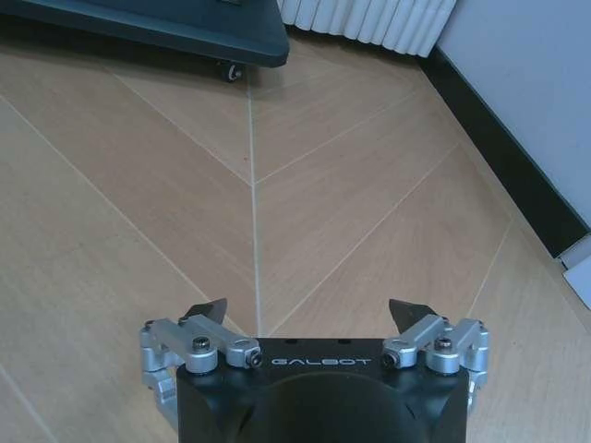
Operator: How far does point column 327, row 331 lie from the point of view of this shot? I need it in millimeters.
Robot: 331 mm
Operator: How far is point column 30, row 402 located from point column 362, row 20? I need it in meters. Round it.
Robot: 0.88 m
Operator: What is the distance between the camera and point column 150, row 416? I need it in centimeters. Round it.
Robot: 25 cm
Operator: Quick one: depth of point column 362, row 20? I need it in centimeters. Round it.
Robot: 81 cm
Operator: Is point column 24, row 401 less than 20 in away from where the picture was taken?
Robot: Yes
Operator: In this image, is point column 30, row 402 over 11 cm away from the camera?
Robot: Yes
